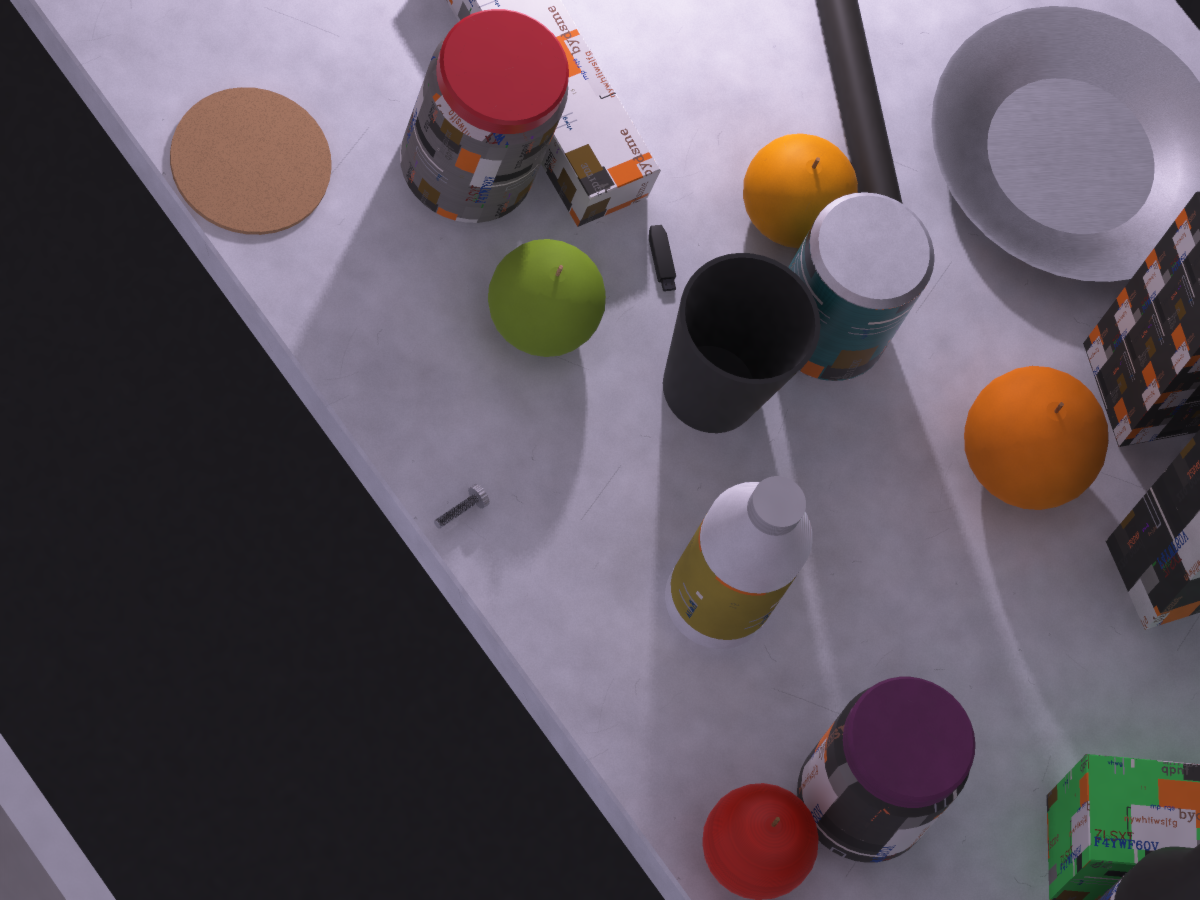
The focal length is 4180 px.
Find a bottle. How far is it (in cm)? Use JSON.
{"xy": [740, 562], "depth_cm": 229.6}
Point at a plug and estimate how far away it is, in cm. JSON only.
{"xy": [662, 257], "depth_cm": 248.0}
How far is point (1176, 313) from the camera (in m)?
2.39
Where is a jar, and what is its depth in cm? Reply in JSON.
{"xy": [485, 115], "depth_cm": 235.6}
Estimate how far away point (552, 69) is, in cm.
237.7
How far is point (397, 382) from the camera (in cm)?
241.9
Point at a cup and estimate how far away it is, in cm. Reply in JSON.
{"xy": [737, 340], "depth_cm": 245.7}
